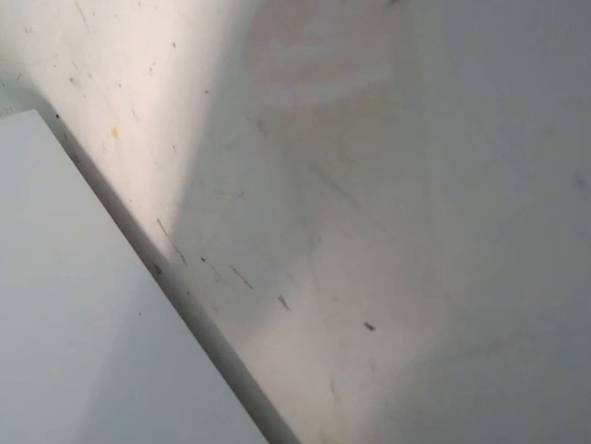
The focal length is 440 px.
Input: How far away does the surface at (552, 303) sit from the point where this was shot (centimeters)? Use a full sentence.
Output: The estimated depth of the surface at (552, 303) from the camera is 7.1 centimeters.
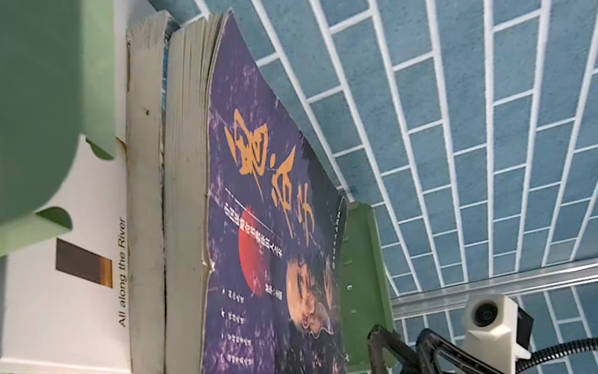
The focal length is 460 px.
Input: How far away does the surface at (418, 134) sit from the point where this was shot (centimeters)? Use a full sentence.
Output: The estimated depth of the surface at (418, 134) from the camera is 55.4 centimeters.
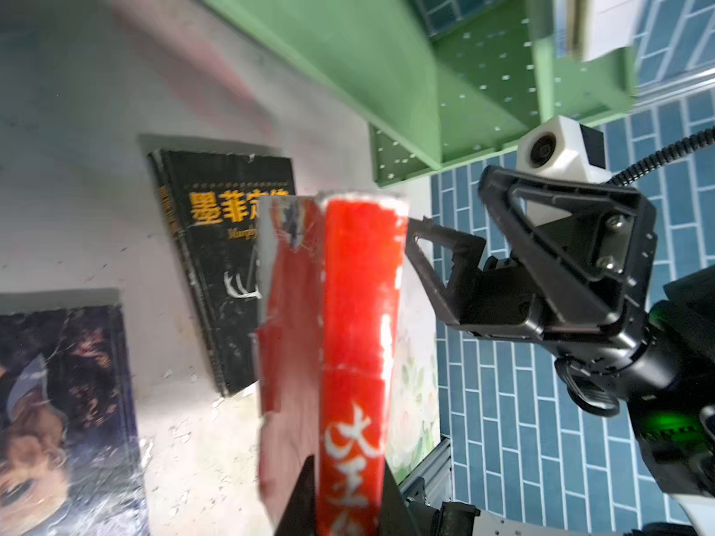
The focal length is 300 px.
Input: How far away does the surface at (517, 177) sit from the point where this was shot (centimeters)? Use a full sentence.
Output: The estimated depth of the surface at (517, 177) from the camera is 13.0 centimeters.
